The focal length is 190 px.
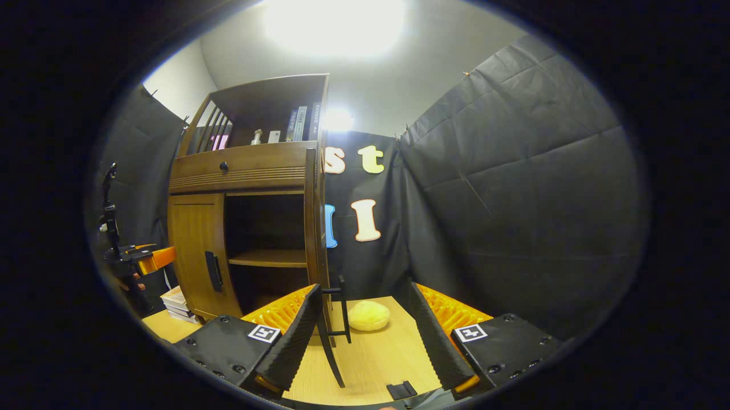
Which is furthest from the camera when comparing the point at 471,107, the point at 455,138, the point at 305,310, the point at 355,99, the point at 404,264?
the point at 355,99

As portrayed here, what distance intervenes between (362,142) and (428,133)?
60.2cm

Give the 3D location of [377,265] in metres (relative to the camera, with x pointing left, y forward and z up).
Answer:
(-0.085, 1.259, -0.462)

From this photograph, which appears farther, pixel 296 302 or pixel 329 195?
pixel 329 195

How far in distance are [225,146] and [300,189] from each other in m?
0.70

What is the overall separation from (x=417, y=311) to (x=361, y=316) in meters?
0.62

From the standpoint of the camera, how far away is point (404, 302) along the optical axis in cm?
112.4

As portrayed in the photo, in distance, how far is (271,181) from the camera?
1.449 ft

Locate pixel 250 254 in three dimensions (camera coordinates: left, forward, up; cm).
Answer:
(39.2, 51.5, -17.6)

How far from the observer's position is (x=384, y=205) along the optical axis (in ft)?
4.40

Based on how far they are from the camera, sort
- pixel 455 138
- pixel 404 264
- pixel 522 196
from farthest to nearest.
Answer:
pixel 404 264 → pixel 455 138 → pixel 522 196

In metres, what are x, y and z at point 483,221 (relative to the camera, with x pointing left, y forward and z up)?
(-0.445, 0.590, -0.055)

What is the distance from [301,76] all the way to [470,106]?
746mm

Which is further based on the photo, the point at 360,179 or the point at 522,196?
the point at 360,179

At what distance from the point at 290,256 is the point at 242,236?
384mm

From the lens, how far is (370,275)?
1.24m

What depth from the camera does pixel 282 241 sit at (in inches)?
30.27

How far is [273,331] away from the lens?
6.3 cm

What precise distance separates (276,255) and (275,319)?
519mm

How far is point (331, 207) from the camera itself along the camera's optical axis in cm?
122.4

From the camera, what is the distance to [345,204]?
1282mm

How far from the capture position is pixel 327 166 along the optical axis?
1243 millimetres
